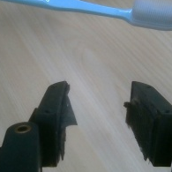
Work out how far pixel 24,52 is from the camera's viewpoint. Answer in a sentence. The depth is 267mm.
Let me check the distance from pixel 138,127 to the toothbrush at 80,4. Answer in a sentence. That's roughly 91mm.
For this image, is the camera closer to the toothbrush at 80,4 or not, when compared with pixel 153,34? (Y/N) Y
pixel 138,127 further than 40mm from cam
(Y/N) Y
What distance is there between pixel 153,34 and pixel 60,64? Tell me briefly. Just about 145mm.
Is pixel 21,20 less than 100mm away from where the picture was taken? (Y/N) N
